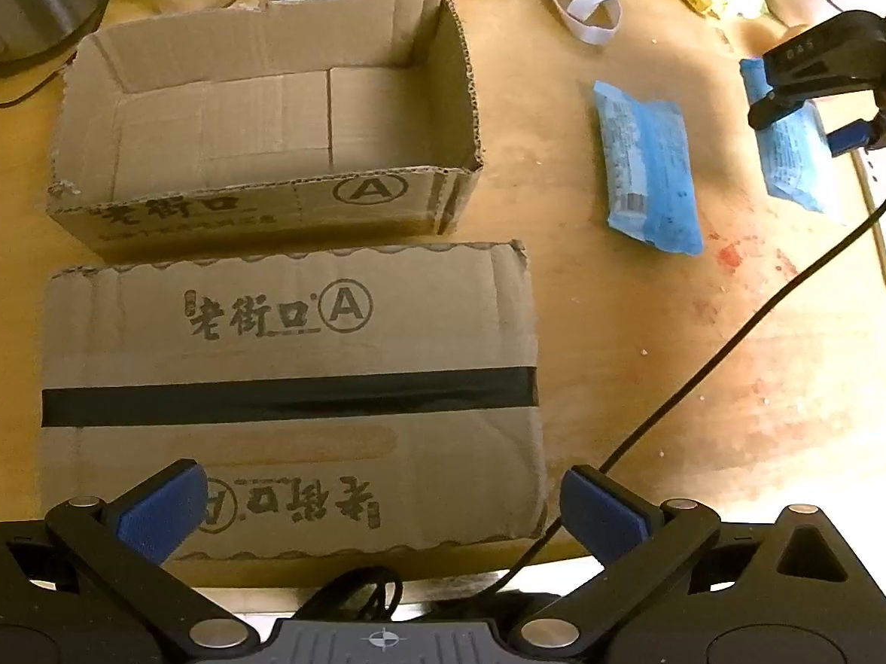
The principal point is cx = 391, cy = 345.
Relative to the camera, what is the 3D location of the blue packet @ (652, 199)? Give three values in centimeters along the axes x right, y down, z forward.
(17.6, -9.2, 32.8)
